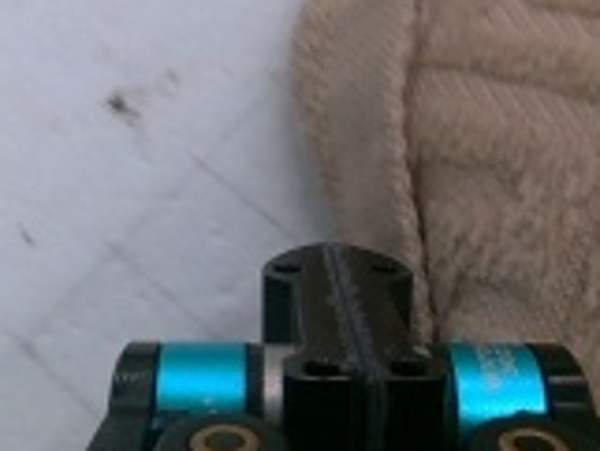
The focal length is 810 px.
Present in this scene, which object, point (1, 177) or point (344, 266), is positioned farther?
point (1, 177)

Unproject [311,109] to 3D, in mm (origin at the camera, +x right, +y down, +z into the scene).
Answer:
(1, -18, 128)

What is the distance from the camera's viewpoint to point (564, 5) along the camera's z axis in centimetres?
12.5

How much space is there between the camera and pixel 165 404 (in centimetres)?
8.0

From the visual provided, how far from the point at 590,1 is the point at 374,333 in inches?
2.75

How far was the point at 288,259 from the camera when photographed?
98mm

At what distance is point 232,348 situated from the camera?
0.274 feet

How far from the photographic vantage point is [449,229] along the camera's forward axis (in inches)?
4.24

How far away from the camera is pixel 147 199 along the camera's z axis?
128 millimetres

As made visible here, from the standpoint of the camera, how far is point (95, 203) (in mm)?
127

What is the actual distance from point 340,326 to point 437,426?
0.015 meters

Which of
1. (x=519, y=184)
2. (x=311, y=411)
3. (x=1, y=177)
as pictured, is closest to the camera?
(x=311, y=411)

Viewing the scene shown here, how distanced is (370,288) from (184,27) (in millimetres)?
69

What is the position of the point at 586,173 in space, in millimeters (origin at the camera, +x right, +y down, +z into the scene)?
(37, -7, 107)

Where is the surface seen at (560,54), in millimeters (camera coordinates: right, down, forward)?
(37, -24, 119)

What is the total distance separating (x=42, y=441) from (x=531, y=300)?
2.73 inches

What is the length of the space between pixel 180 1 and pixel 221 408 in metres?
0.086

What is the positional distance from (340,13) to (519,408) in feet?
0.246

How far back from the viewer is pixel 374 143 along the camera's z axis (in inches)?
4.16

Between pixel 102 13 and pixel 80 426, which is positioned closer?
pixel 80 426

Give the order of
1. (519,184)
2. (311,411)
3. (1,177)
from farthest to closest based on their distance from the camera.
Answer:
(1,177) > (519,184) > (311,411)

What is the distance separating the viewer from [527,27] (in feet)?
0.402

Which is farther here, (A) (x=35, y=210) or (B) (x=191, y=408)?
(A) (x=35, y=210)
